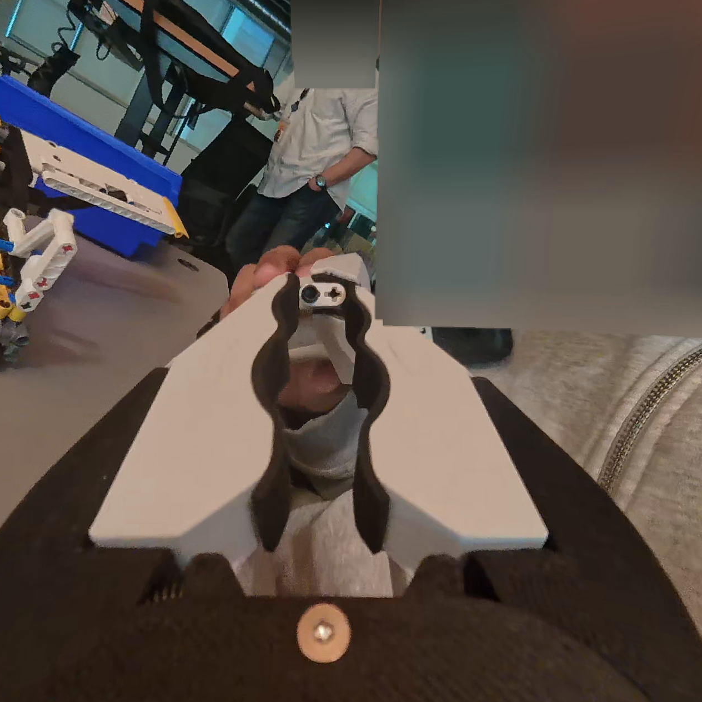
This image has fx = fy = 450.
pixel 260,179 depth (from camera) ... 2276 millimeters
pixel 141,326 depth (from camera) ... 367 millimeters
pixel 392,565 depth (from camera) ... 209 millimeters
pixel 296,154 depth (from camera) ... 1995 millimeters
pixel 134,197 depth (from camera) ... 341 millimeters
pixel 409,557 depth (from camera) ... 76 millimeters
